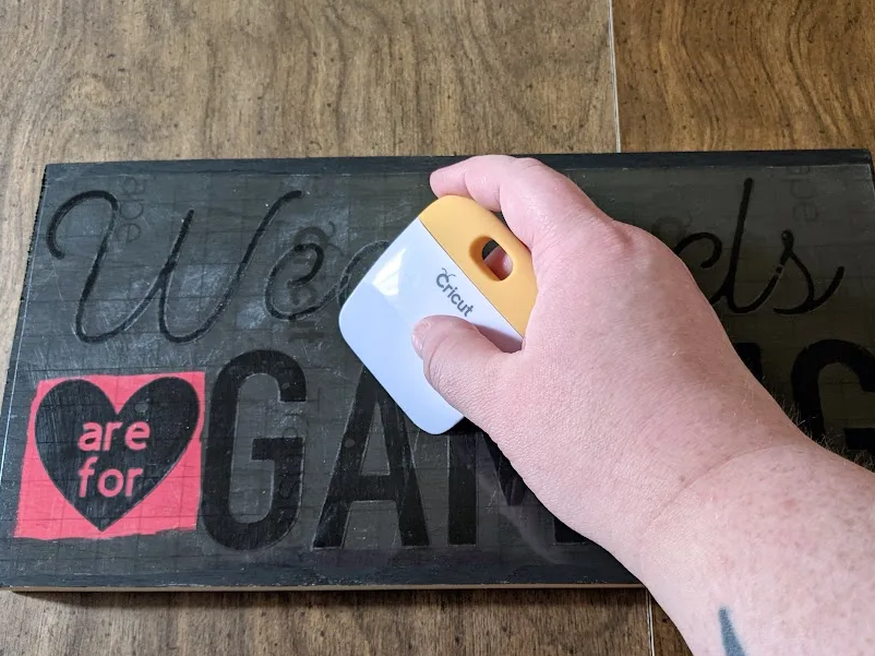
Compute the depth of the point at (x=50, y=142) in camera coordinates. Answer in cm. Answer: It's 40.4 cm away.
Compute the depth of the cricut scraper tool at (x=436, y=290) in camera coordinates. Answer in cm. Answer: It's 34.0 cm away.
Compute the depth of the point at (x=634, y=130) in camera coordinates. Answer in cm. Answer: It's 40.0 cm away.
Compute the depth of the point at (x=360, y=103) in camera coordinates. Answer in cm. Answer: It's 40.6 cm away.
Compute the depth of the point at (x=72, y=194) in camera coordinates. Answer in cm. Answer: It's 38.3 cm away.
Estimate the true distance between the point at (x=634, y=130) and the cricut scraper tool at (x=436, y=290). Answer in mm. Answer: 113 mm or so.
